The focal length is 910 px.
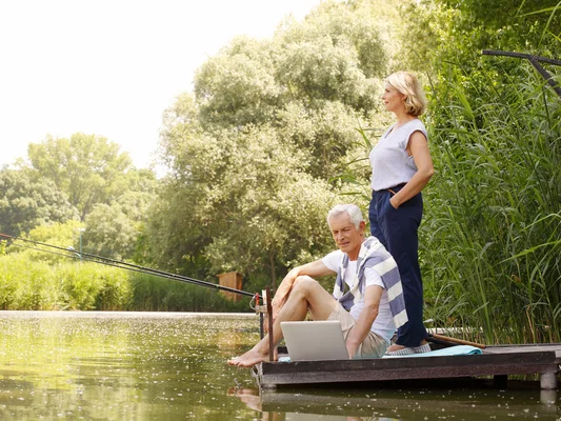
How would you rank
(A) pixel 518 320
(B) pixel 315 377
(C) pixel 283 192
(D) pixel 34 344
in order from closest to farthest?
1. (B) pixel 315 377
2. (A) pixel 518 320
3. (D) pixel 34 344
4. (C) pixel 283 192

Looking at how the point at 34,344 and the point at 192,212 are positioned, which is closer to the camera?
the point at 34,344

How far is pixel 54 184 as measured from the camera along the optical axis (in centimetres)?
7591

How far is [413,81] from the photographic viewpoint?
5.08 m

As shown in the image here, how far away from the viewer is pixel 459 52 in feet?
42.8

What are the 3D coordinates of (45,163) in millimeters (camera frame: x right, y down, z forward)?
(-19826, -3957, 77222)

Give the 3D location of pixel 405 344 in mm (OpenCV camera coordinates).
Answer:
(687, 736, 5011)

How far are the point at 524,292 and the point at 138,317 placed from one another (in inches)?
542

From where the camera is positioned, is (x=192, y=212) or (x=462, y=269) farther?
(x=192, y=212)

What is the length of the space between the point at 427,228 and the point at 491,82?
3.60 ft

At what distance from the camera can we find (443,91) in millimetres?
7060

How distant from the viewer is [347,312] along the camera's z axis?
486 centimetres

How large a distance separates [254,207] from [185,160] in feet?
10.5

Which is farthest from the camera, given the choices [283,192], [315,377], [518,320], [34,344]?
[283,192]

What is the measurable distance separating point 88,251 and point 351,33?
102 feet

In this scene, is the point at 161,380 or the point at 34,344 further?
the point at 34,344

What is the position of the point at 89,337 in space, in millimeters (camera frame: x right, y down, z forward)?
(-2021, 1346, 9699)

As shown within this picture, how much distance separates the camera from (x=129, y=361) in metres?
6.58

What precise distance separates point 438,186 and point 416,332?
114cm

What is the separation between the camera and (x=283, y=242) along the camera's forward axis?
86.1ft

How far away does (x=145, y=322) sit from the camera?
1512 cm

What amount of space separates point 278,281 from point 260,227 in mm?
3504

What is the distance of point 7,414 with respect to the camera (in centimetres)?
352
